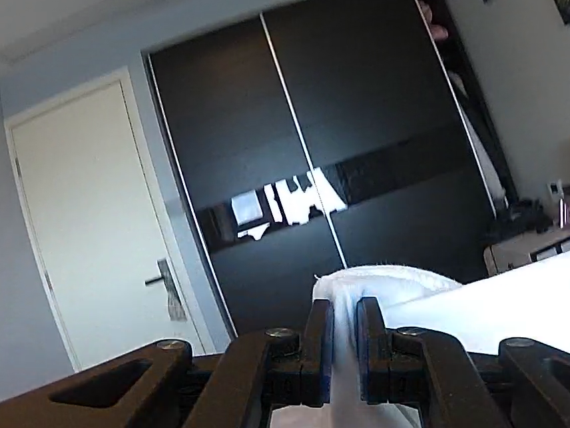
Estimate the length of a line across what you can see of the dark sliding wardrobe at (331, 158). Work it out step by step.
True span ≈ 140.1 cm
Edge pixels: (191, 206), (459, 115)
Span in the image = √((459 − 191)² + (206 − 115)²) = 283 px
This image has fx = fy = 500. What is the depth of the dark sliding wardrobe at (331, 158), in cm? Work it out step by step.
Distance from the camera = focal length × true span ÷ span in the image = 500 × 140.1 ÷ 283 = 247.5 cm
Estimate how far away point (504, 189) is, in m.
2.45
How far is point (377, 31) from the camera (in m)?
2.48
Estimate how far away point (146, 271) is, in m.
2.17
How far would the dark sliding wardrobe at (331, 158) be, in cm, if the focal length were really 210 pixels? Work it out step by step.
Distance from the camera = focal length × true span ÷ span in the image = 210 × 140.1 ÷ 283 = 104.0 cm
